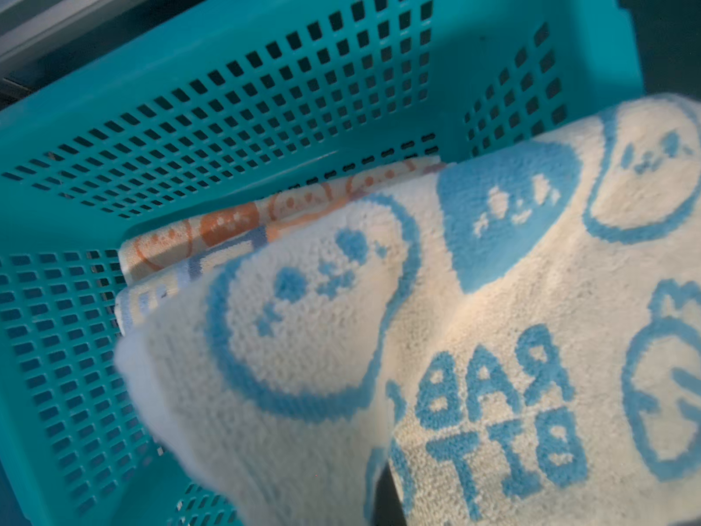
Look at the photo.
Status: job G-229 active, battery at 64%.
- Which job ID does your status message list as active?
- The active job is G-229.
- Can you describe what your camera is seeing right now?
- A cream towel with blue cartoon faces and mirrored lettering is held up over a teal plastic basket with perforated sides, with more patterned towels lying inside.
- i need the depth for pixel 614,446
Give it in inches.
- 3.5 in
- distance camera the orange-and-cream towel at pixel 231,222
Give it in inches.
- 8.7 in
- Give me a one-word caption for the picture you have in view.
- Laundry
